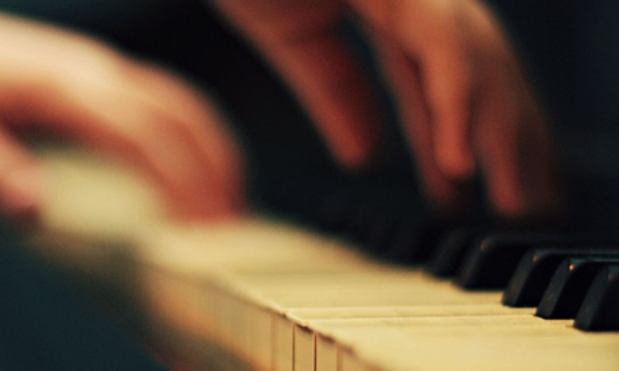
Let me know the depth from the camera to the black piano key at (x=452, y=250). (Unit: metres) approx. 0.406 metres
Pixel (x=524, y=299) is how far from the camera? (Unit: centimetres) approx. 35.0 centimetres
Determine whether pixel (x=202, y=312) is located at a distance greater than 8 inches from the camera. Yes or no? yes
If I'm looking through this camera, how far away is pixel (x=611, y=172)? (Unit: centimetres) approx. 47.8 centimetres
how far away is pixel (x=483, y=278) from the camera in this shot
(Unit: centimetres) approx. 38.1 centimetres
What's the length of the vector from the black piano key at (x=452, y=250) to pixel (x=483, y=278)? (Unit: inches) approx. 1.1 inches
